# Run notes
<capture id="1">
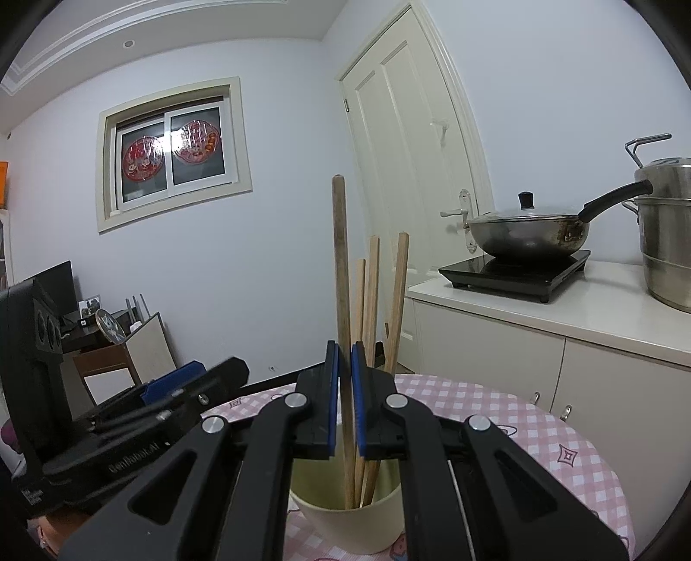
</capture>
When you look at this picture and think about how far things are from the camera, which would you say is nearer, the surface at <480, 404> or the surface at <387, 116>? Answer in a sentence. The surface at <480, 404> is in front.
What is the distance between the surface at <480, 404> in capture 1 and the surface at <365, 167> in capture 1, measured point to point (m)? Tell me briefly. Around 1.49m, point to point.
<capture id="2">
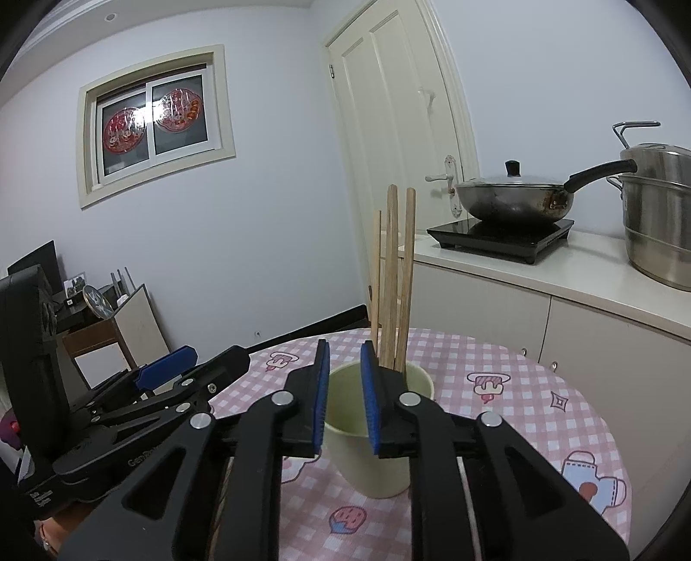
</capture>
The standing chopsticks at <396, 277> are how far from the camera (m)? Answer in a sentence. The camera is 0.19m from the standing chopsticks at <396, 277>.
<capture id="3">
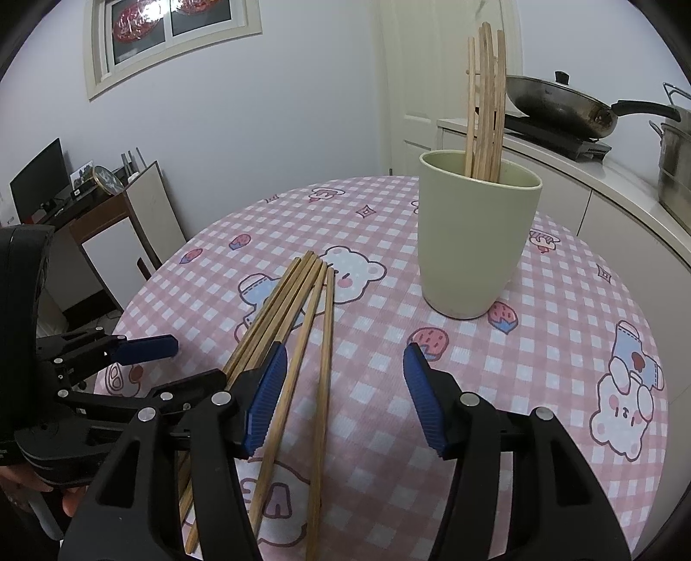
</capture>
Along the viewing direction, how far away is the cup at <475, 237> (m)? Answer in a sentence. The camera is 0.13m from the cup at <475, 237>.
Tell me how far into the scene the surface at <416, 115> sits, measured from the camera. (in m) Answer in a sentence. That's 1.18m.
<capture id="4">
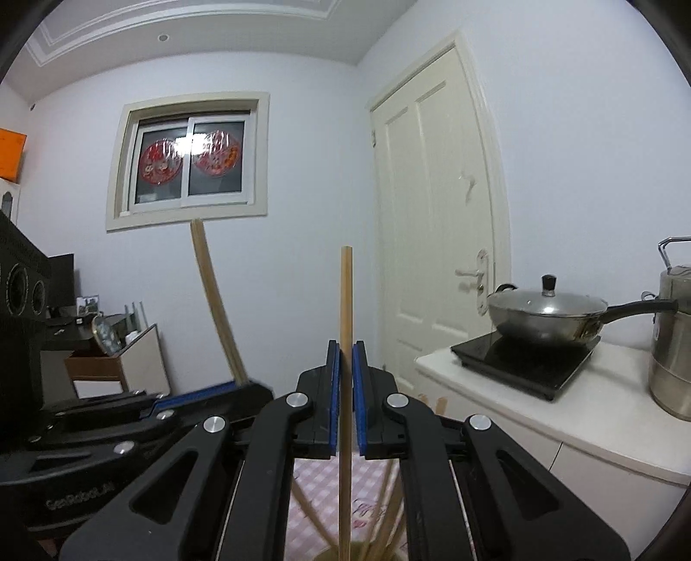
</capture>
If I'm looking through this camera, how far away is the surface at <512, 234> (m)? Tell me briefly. About 0.78m from the camera.
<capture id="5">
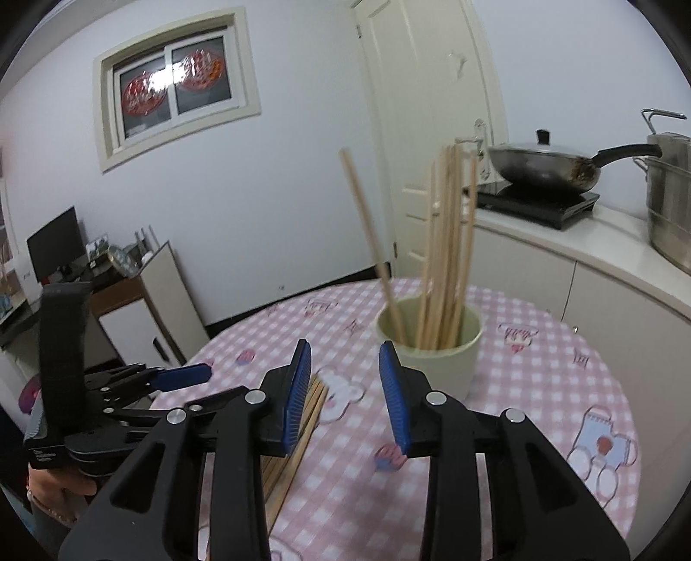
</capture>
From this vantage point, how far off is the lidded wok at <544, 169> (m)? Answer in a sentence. Its depth is about 0.40m.
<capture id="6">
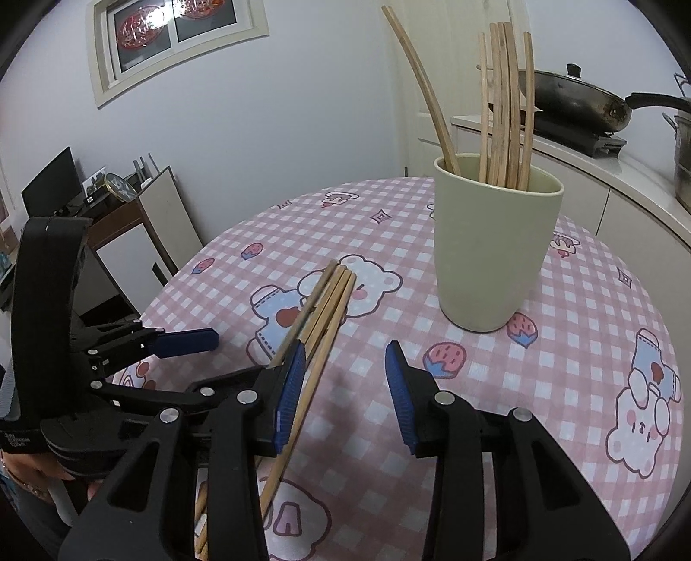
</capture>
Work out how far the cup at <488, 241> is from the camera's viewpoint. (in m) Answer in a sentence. It's 0.11m away.
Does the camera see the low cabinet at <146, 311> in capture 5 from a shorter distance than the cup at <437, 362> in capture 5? no
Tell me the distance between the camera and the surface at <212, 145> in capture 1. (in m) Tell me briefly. 1.35m or so.
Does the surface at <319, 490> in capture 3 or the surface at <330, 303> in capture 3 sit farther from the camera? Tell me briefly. Probably the surface at <330, 303> in capture 3.
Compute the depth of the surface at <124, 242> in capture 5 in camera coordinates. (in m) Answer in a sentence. The depth is 1.15m.
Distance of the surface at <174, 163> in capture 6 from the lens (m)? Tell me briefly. Somewhere near 1.13m.
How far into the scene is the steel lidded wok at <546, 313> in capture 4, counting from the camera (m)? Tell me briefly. About 0.38m.
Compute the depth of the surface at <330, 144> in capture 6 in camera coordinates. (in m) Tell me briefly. Depth: 1.42m.
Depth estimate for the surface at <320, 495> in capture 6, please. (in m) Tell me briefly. Roughly 0.10m from the viewpoint.
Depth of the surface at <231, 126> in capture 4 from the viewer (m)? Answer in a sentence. The depth is 1.37m.
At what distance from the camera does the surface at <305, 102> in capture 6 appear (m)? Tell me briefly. Looks like 1.22m.
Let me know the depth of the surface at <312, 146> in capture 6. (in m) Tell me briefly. Maybe 1.40m.
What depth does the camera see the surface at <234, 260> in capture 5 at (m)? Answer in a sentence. The camera is 1.50m from the surface at <234, 260> in capture 5.
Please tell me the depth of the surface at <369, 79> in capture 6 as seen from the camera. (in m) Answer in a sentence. That's 1.22m.
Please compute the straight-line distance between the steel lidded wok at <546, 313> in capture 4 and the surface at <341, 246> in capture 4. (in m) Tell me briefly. 1.30m
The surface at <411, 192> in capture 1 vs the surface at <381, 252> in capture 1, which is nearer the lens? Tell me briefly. The surface at <411, 192> in capture 1, it seems.
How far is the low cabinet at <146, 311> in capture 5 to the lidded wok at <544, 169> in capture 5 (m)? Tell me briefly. Approximately 1.28m.
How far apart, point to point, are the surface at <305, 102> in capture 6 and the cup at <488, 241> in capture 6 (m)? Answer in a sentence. It's about 1.49m.
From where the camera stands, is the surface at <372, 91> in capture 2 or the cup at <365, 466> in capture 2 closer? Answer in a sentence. The cup at <365, 466> in capture 2 is nearer the lens.
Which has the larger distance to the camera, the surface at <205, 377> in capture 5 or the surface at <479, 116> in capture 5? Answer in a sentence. The more distant is the surface at <479, 116> in capture 5.
